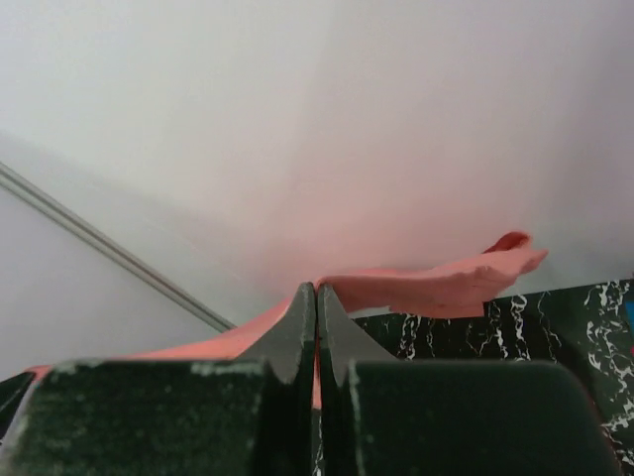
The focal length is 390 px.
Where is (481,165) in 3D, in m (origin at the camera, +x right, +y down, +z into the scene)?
(0.215, -0.103, 0.515)

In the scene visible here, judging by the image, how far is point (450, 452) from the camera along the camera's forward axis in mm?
29

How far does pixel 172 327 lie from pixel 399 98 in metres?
0.806

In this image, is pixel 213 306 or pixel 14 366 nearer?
pixel 14 366

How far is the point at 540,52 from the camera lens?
393 millimetres

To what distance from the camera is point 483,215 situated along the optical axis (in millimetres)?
585

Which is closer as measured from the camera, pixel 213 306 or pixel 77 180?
pixel 77 180

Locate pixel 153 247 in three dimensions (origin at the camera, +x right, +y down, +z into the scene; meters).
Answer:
(-0.378, 0.012, 0.870)

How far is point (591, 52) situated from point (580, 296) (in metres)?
0.420

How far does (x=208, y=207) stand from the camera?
2.342 ft

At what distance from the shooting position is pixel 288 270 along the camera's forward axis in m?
0.824

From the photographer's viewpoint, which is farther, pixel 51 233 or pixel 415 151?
pixel 51 233

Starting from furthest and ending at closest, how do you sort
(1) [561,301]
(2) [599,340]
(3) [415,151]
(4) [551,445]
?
(1) [561,301] > (2) [599,340] > (3) [415,151] > (4) [551,445]

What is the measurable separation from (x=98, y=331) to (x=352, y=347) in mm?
926

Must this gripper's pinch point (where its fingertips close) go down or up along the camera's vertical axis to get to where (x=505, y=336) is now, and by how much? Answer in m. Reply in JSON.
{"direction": "down", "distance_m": 0.148}

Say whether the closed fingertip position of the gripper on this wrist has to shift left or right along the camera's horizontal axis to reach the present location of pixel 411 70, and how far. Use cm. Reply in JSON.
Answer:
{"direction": "right", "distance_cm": 10.5}

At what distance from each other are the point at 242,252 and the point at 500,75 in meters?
0.565

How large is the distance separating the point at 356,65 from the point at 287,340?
425mm

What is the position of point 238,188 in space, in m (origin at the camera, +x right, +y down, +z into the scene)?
(-0.140, -0.090, 0.656)

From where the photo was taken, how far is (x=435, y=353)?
2.434 ft

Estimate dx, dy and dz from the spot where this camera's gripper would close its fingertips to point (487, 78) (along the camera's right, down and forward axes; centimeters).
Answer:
(18.6, -20.0, 27.6)

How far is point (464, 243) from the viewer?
2.110ft

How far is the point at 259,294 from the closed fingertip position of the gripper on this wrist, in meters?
0.806

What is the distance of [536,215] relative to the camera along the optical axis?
56.1 centimetres

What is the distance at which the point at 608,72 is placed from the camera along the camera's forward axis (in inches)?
15.52

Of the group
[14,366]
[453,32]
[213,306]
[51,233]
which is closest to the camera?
[453,32]

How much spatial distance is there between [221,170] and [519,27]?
446 millimetres
